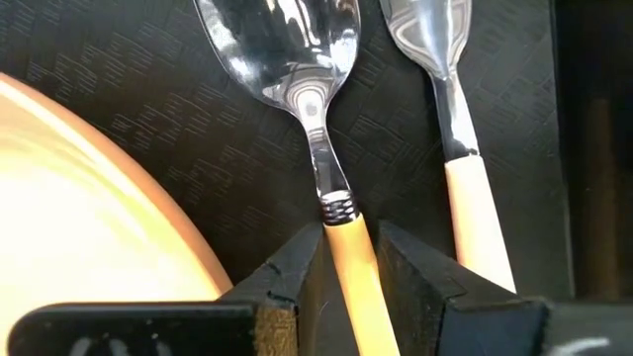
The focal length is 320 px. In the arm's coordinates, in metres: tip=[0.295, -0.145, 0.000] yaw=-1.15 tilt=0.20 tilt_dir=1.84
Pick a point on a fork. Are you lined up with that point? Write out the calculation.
Fork: at (465, 188)
Where the gripper would land: (354, 232)
Gap right in the image: about 0.033 m
Gap up in the image: about 0.020 m
Image right, in the arm's axes = (cos(yaw), sin(yaw)) = (cos(-1.15), sin(-1.15)) = (0.408, -0.913)
Image up, in the arm's axes = (-sin(yaw), cos(yaw)) = (0.913, 0.408)
Move = gap right * image right + gap up * image up = 0.033 * (0.408, -0.913) + 0.020 * (0.913, 0.408) = (0.032, -0.022) m
Target = tip + move = (0.295, -0.145) + (0.032, -0.022) = (0.327, -0.167) m
Distance to move = sqrt(0.032^2 + (-0.022)^2) = 0.039 m
Lined up (within 0.02 m)? 0.039 >= 0.02, so no
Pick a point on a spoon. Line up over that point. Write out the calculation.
Spoon: at (287, 59)
Where the gripper would land: (354, 232)
Gap right in the image: about -0.020 m
Gap up in the image: about 0.055 m
Image right, in the arm's axes = (cos(yaw), sin(yaw)) = (cos(-1.15), sin(-1.15)) = (0.408, -0.913)
Image up, in the arm's axes = (-sin(yaw), cos(yaw)) = (0.913, 0.408)
Move = gap right * image right + gap up * image up = -0.020 * (0.408, -0.913) + 0.055 * (0.913, 0.408) = (0.042, 0.041) m
Target = tip + move = (0.295, -0.145) + (0.042, 0.041) = (0.337, -0.104) m
Distance to move = sqrt(0.042^2 + 0.041^2) = 0.059 m
Lined up before the move (within 0.02 m)? 0.059 >= 0.02, so no
